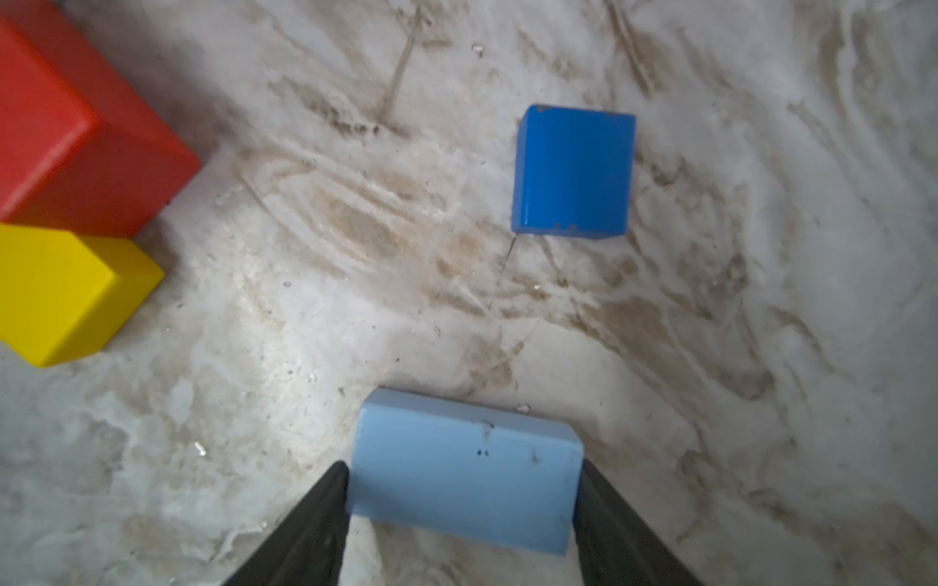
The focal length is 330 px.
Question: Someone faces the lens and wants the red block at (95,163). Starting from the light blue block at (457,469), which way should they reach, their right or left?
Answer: right

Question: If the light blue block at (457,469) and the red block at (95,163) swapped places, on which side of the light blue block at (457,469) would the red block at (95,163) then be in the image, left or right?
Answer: right

